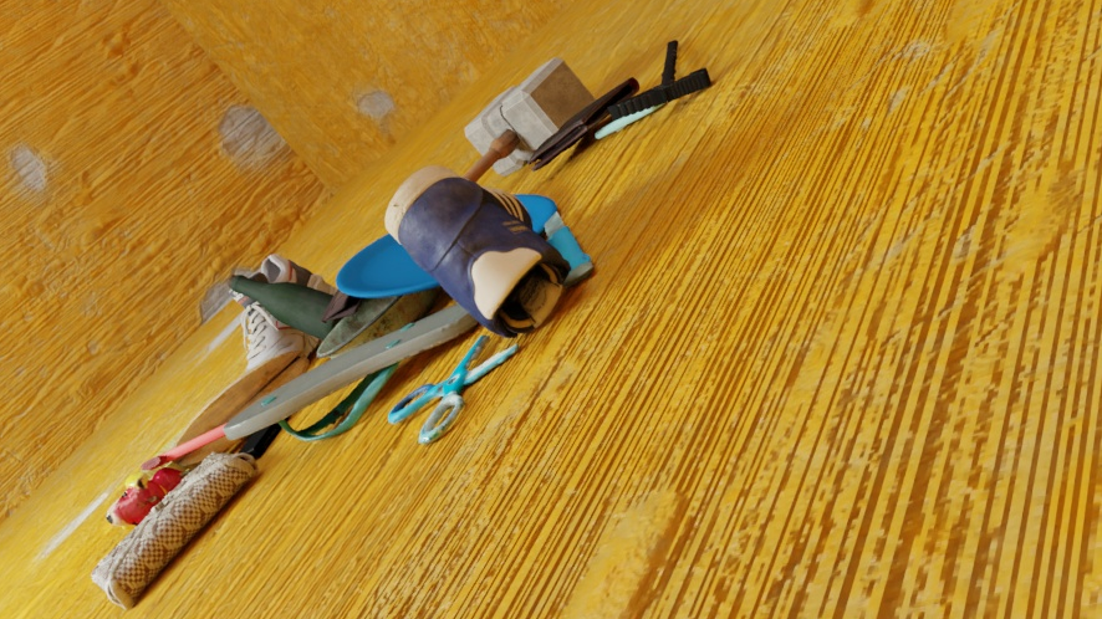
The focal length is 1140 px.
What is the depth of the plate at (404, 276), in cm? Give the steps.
Edge pixels: (335, 284), (559, 216)
Real size across the line of sight ≈ 22.7 cm
Size in the image = sqrt((559 - 335)^2 + (284 - 216)^2) = 234 px
Distance = focal length * real size / size in the image = 1140 * 22.7 / 234 = 110.6 cm
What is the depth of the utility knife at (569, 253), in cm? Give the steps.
Edge pixels: (555, 212), (581, 280)
Real size across the line of sight ≈ 6.0 cm
Size in the image = sqrt((581 - 555)^2 + (280 - 212)^2) = 73 px
Distance = focal length * real size / size in the image = 1140 * 6.0 / 73 = 93.7 cm
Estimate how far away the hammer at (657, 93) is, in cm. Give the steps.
Edge pixels: (678, 44), (611, 118)
Real size across the line of sight ≈ 10.5 cm
Size in the image = sqrt((678 - 611)^2 + (118 - 44)^2) = 100 px
Distance = focal length * real size / size in the image = 1140 * 10.5 / 100 = 119.7 cm
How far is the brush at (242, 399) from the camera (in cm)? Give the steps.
Edge pixels: (182, 464), (296, 350)
Real size across the line of sight ≈ 18.7 cm
Size in the image = sqrt((296 - 182)^2 + (464 - 350)^2) = 161 px
Distance = focal length * real size / size in the image = 1140 * 18.7 / 161 = 132.4 cm
